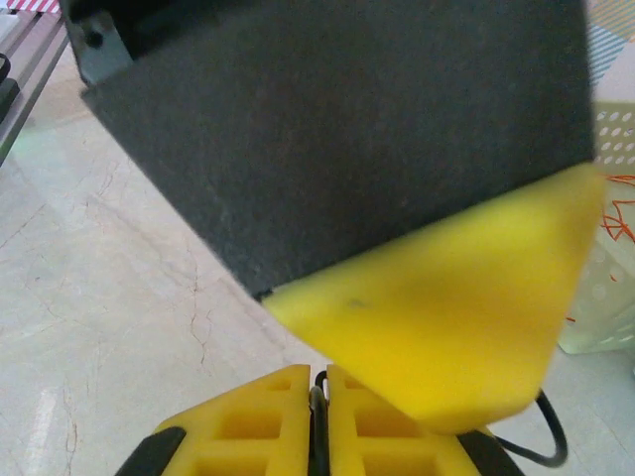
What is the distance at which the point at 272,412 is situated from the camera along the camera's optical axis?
0.07 m

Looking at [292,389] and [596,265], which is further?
[596,265]

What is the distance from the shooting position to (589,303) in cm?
23.0

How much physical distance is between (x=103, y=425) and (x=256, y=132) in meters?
0.21

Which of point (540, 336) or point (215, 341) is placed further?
point (215, 341)

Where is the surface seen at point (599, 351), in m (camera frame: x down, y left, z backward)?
(0.074, -0.189, -0.254)

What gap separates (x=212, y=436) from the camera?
62mm

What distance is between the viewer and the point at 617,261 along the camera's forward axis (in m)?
0.20

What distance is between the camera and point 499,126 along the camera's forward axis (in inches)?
1.39

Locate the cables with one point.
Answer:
[317, 409]

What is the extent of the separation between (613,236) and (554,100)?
39.4 cm

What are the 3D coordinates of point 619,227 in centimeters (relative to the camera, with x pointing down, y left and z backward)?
(-1.1, -28.0, -35.2)

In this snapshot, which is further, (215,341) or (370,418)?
(215,341)

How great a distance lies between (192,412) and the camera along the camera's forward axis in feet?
0.23

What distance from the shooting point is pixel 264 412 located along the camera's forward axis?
0.07m

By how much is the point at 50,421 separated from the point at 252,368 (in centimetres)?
10.1

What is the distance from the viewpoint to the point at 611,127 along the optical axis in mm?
373
